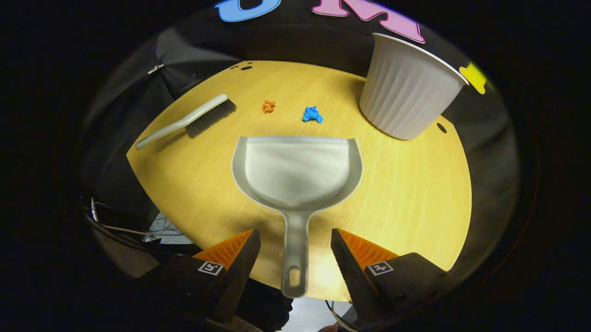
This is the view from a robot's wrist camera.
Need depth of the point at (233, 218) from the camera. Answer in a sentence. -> That's 8.2 inches.
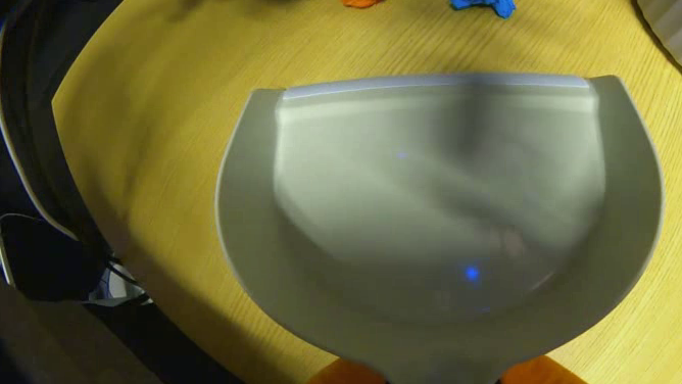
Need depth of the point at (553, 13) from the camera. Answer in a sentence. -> That's 6.6 inches.
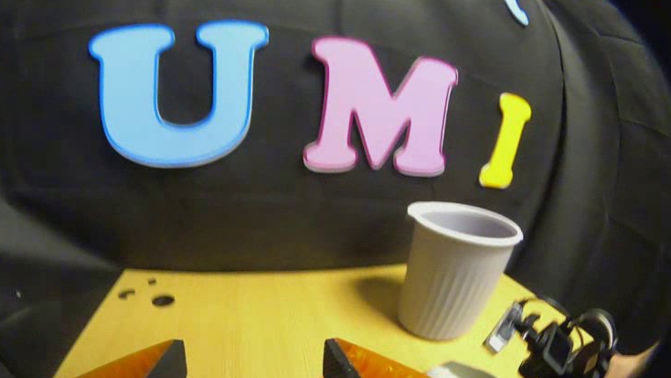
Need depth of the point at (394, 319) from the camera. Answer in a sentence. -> That's 22.0 inches.
